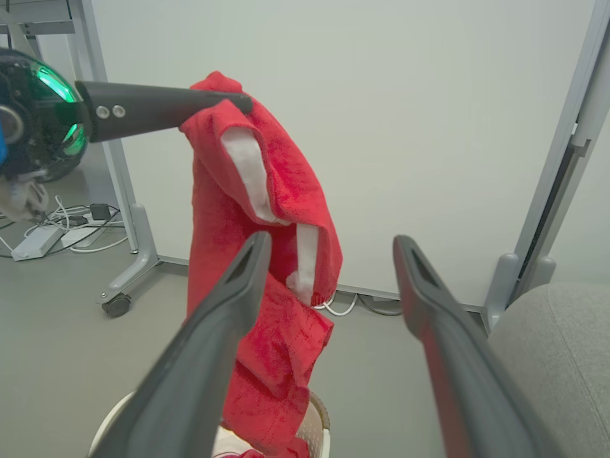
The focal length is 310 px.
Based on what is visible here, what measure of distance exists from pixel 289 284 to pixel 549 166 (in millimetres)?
620

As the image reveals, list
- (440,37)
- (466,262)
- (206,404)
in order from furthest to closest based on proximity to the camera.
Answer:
(466,262)
(440,37)
(206,404)

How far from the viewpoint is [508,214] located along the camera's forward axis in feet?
2.016

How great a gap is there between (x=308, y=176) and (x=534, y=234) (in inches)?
26.99

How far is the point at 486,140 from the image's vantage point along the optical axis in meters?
0.565

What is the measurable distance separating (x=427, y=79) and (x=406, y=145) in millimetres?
125

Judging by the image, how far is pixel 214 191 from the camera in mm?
172

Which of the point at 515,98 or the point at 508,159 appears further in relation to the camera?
the point at 508,159

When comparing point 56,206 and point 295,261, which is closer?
point 295,261

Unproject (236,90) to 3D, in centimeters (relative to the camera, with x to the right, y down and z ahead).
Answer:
(-3.7, -7.5, 17.0)

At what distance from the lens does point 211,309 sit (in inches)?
3.04

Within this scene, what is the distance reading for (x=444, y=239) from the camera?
682mm

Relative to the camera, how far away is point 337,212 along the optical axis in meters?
0.724

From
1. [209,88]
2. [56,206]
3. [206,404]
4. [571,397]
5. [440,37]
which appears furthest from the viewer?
[56,206]

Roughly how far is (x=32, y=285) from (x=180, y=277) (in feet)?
1.398

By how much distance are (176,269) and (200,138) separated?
97.4 centimetres

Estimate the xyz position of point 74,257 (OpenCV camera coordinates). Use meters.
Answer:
(-0.771, 0.095, 1.091)

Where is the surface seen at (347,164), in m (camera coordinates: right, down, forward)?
(0.092, -0.140, 0.666)

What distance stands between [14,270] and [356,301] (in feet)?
3.521

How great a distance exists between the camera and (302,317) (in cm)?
19.5

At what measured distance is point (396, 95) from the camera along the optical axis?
57.7 cm

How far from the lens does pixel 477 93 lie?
1.750 ft

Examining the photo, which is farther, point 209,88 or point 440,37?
point 440,37
